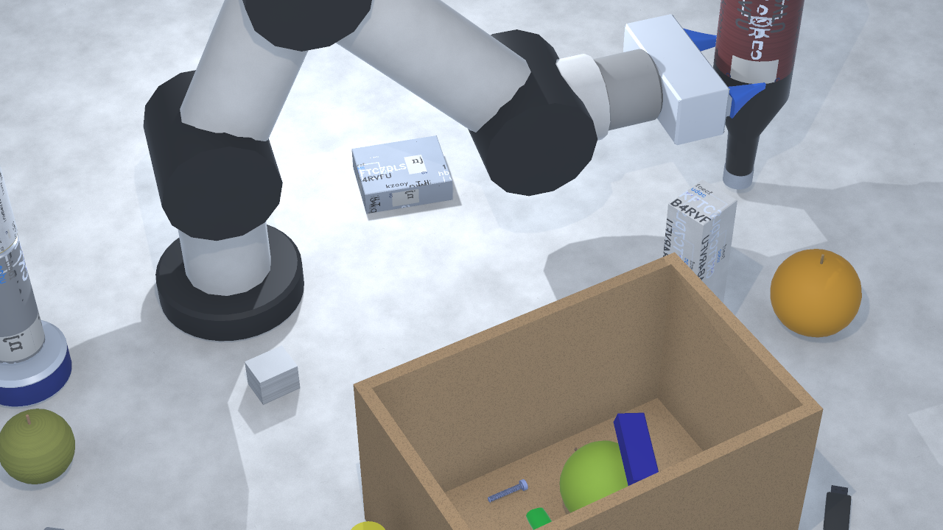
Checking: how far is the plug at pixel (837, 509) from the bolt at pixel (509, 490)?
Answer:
0.9ft
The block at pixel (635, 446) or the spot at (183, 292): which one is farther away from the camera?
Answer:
the spot at (183, 292)
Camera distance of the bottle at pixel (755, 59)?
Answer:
5.1ft
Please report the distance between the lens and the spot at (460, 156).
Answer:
5.7ft
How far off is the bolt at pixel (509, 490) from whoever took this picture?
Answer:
4.6ft
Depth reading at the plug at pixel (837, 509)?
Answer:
4.6ft
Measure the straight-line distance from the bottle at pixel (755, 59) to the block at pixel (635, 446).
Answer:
1.4ft
